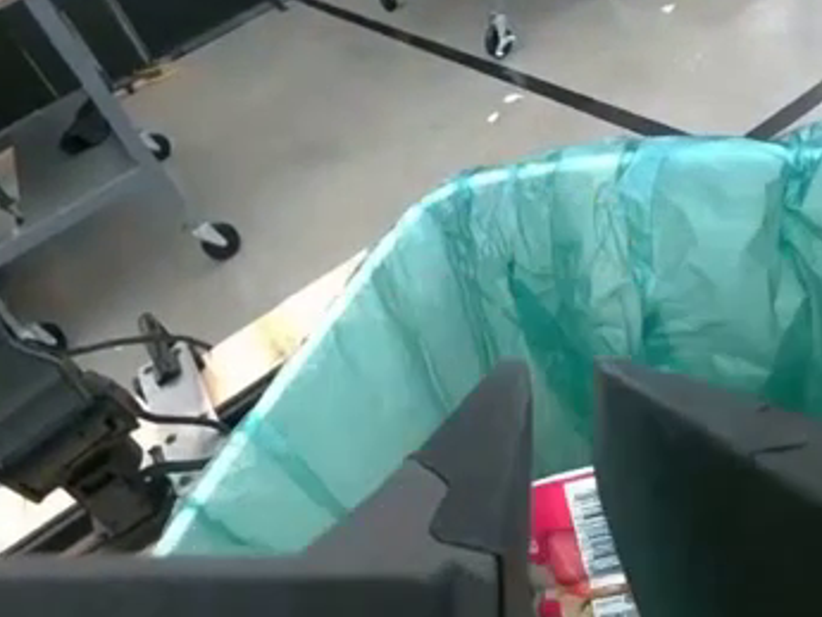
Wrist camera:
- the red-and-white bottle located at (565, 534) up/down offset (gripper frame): down: 5 in
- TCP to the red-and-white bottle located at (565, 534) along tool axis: 4 in
